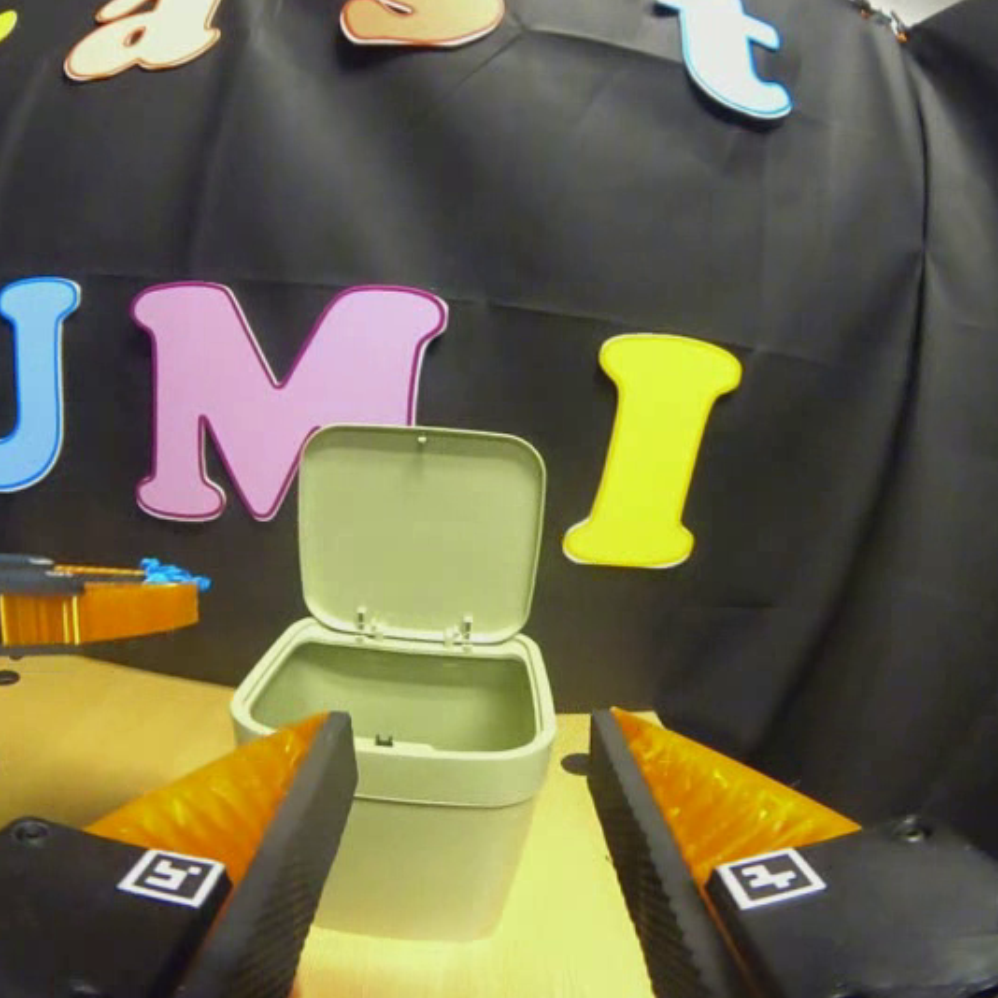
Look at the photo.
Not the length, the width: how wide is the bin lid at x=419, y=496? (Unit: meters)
Something like 0.194 m.
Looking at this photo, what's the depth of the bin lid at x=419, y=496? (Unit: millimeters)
Its depth is about 460 mm.
